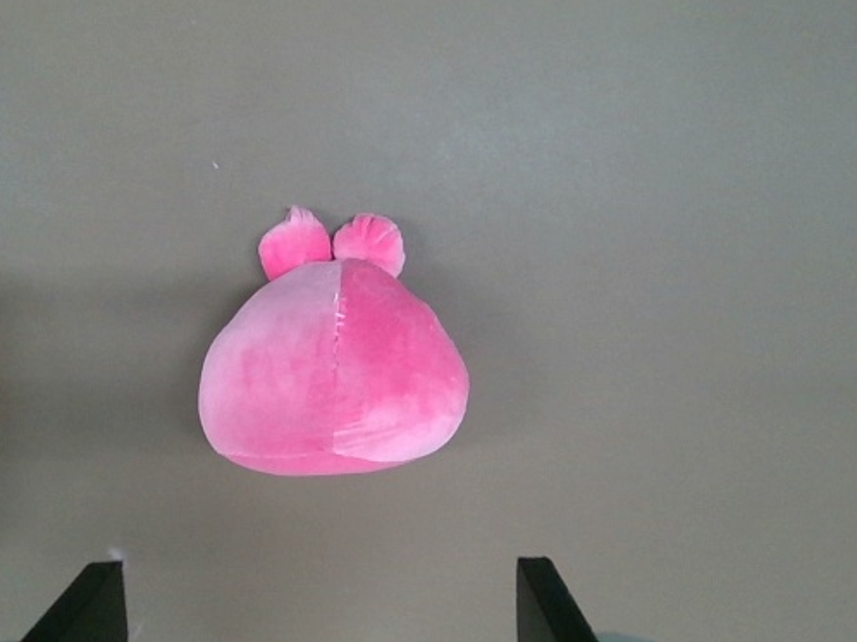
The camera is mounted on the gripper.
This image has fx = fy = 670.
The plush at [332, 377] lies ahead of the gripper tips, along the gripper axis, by 262 millimeters.
